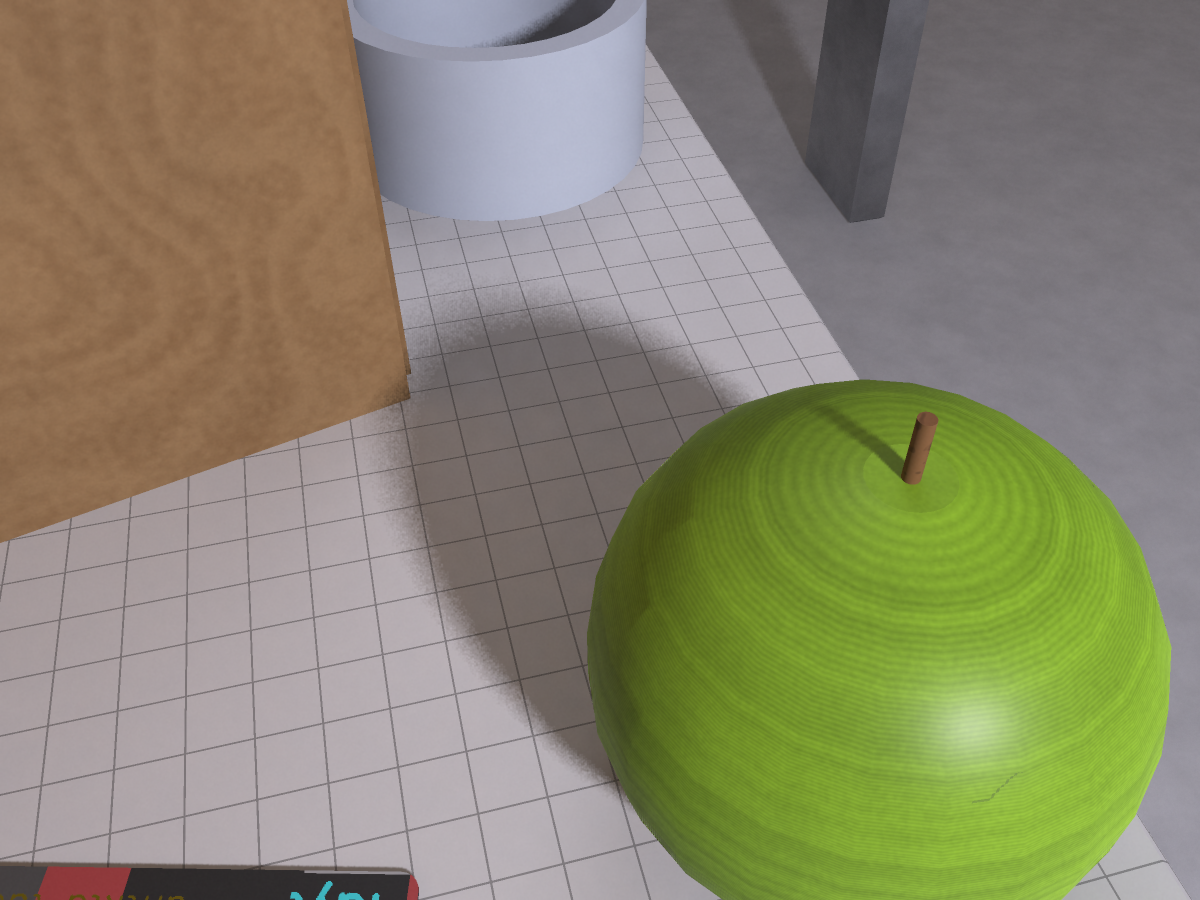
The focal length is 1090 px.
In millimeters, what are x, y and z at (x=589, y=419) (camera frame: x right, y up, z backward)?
(-2, 7, -256)

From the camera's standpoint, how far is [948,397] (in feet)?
0.512

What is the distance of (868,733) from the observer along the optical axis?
0.410ft

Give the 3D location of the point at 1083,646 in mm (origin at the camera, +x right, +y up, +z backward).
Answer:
(57, -23, -129)

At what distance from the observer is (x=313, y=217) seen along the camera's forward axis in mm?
218

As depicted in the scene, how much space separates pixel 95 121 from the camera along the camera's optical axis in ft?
0.610

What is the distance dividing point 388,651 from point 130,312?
8.3 centimetres

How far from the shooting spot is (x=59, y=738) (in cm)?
19.8

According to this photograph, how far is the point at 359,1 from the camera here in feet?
1.043

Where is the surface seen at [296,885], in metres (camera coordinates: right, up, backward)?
(-0.049, -0.071, -0.178)

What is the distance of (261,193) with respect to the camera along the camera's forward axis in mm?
209

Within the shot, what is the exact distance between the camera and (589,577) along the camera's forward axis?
0.731 ft

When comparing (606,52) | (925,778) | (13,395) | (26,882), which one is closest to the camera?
(925,778)

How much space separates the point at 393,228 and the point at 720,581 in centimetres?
20.7

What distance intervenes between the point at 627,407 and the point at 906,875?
14.6 cm

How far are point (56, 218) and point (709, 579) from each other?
13.6cm

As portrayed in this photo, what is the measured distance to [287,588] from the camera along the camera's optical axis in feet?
0.726

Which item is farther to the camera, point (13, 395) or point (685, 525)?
point (13, 395)

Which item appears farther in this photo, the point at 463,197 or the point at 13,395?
the point at 463,197

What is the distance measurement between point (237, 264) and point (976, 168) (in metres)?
1.621

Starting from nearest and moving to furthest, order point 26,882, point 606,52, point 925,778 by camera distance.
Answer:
point 925,778, point 26,882, point 606,52

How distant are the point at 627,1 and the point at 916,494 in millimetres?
216
